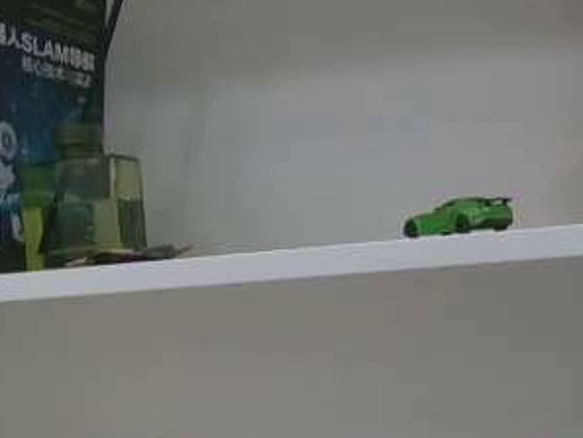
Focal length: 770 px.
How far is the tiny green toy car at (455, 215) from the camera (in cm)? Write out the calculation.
True span ≈ 7.3 cm
Edge pixels: (408, 219), (512, 211)
Apparent span = √((512 - 408)² + (219 - 211)²) = 104 px
Depth = focal length × true span / apparent span = 770 × 7.3 / 104 = 54.0 cm
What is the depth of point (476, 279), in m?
0.687
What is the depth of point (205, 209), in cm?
73.2
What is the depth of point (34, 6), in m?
0.648
